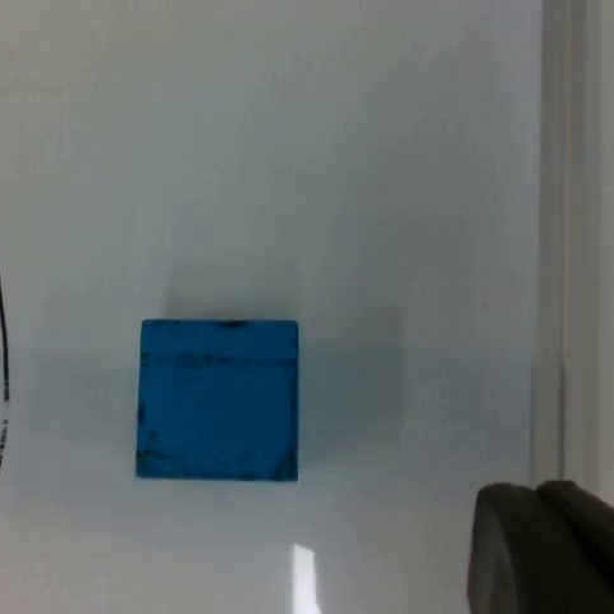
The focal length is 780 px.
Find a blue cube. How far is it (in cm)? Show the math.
Location: (218, 399)
Endpoints: (138, 400), (297, 400)
Apparent size = 297 - 138 = 159 px
Actual size: about 4.9 cm
Depth = focal length * actual size / apparent size = 780 * 4.9 / 159 = 24.0 cm
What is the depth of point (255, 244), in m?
0.30
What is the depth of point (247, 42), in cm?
31.7
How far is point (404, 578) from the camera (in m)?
0.27
